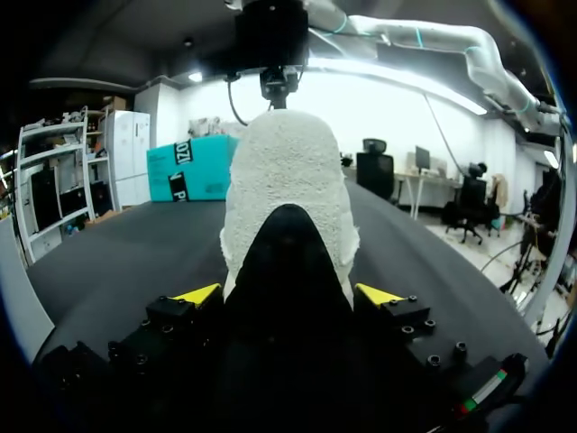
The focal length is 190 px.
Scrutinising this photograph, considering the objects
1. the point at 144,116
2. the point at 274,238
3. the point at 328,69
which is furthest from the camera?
the point at 328,69

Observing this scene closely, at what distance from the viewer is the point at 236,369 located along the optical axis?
64 millimetres

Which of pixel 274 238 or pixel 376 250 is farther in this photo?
pixel 376 250

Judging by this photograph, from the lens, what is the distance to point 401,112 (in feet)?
8.433

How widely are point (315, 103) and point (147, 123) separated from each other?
9.540ft

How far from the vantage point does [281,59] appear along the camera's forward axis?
12.4 centimetres

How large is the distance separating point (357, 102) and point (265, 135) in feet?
11.327

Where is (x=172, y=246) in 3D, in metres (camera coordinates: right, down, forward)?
(-0.145, 0.031, 0.204)

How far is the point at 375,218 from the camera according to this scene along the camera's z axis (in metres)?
0.309

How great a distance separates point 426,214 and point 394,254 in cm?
369.9

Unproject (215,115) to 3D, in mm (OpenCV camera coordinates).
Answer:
(-1352, -1951, 2949)

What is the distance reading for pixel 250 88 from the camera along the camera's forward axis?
274.2cm

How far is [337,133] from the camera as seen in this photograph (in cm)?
284.1

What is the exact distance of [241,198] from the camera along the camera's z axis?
0.251ft

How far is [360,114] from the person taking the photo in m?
2.694

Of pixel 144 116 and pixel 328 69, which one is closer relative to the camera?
pixel 144 116

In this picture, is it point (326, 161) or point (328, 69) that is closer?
point (326, 161)

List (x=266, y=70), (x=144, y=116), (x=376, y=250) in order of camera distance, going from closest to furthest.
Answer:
(x=266, y=70) → (x=376, y=250) → (x=144, y=116)

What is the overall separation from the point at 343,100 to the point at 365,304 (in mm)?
3427

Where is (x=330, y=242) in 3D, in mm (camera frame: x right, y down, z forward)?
(17, 8, 75)

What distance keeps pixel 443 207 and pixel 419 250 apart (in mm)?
3968

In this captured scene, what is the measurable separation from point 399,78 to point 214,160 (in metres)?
3.714

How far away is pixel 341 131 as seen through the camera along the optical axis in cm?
282.1
